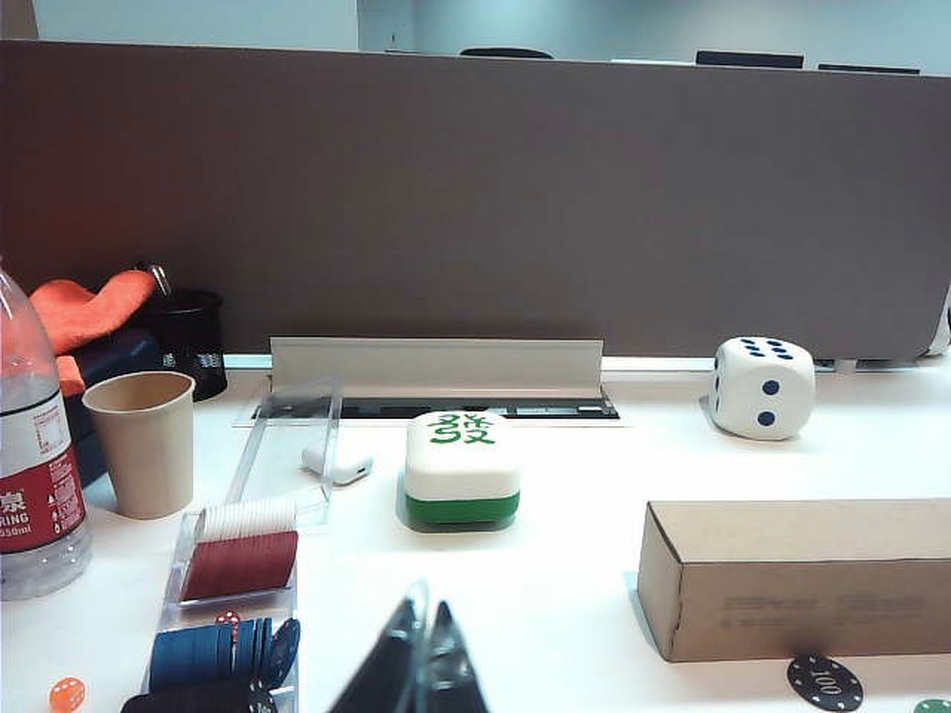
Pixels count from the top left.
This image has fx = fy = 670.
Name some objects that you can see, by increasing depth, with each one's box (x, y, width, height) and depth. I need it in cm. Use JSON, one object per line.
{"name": "poker chip", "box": [260, 618, 40, 71], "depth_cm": 33.9}
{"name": "poker chip", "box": [788, 655, 75, 57], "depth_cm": 37.1}
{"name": "brown cardboard box", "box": [637, 499, 314, 162], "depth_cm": 37.2}
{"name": "poker chip", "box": [181, 530, 118, 70], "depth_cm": 40.6}
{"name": "plastic bottle", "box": [0, 266, 92, 334], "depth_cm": 40.9}
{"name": "paper cup", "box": [82, 371, 113, 147], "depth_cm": 46.6}
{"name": "white earbud", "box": [302, 447, 72, 39], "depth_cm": 54.9}
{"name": "orange cloth", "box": [30, 270, 126, 125], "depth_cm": 61.2}
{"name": "white dice", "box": [709, 337, 107, 103], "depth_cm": 63.2}
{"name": "clear plastic tray", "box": [158, 380, 182, 333], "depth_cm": 65.5}
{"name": "black mesh pen holder", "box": [137, 290, 90, 111], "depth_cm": 67.4}

